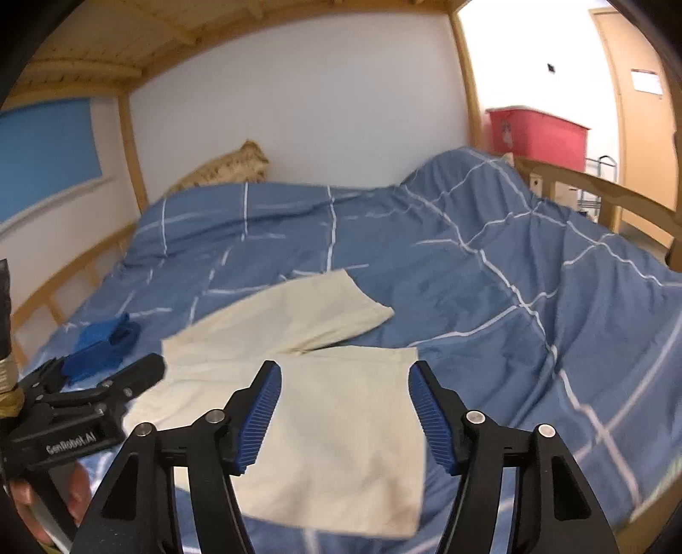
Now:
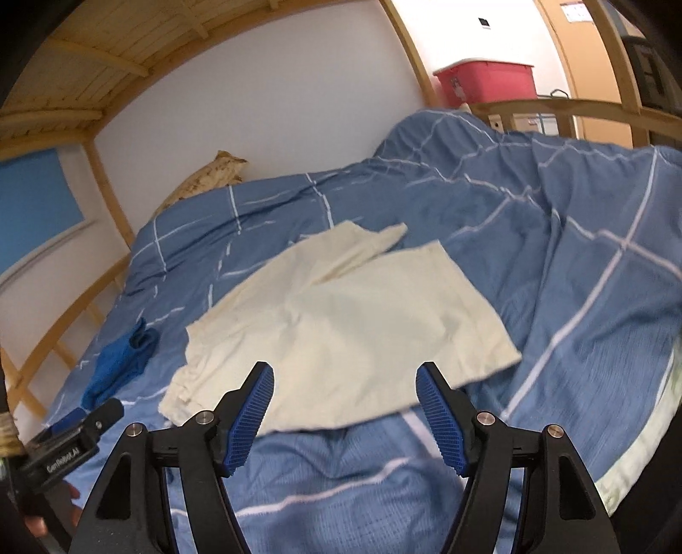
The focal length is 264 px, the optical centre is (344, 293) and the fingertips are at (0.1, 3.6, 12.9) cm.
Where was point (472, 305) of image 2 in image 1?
[406, 455]
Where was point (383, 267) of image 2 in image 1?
[349, 363]
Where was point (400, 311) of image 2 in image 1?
[340, 432]
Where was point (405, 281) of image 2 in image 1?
[361, 391]
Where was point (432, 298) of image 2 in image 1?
[374, 427]
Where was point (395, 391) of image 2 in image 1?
[322, 510]
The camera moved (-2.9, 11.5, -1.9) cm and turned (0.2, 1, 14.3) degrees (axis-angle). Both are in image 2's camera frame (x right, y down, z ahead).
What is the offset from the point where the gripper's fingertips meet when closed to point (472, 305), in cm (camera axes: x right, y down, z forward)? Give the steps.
Same point in image 1: (406, 455)
Lens distortion: too large to triangulate
Depth ≈ 20.8 cm
Right of the camera ≈ 11.0 cm
Down from the camera ≈ 1.0 cm
Offset = (right, down, depth) − fingertips = (11.0, 1.0, 20.8) − (0.1, 3.6, 12.9) = (10.9, -2.6, 7.9) cm
If I closed now, would that point be between the fingertips? no
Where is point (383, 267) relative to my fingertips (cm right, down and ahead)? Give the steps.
Same point in image 1: (349, 363)
Lens distortion: small
Without the rotation = (349, 363) rotated by (-0.2, -1, -14.3) degrees = (362, 361)
Disparity in y = 361 − 267 = 94 px
Pixels from centre = 361 − 293 = 68 px
Depth = (focal length × move down − pixels from centre × move ahead) / disparity = (264 × 11.5 − 68 × (-1.9)) / 94 = (3036 − (-129.2)) / 94 = 3165.2 / 94 = 33.7 cm
Right of the camera = (x − centre x) × depth / focal length = (383 − 344) × 33.7 / 264 = 5.0 cm
Down from the camera = (y − centre y) × depth / focal length = (267 − 293) × 33.7 / 264 = -3.3 cm
Offset = (right, down, depth) − fingertips = (5.0, -3.3, 33.7) − (0.1, 3.6, 12.9) = (4.9, -6.9, 20.8) cm
If I closed now, would that point be between the fingertips? no
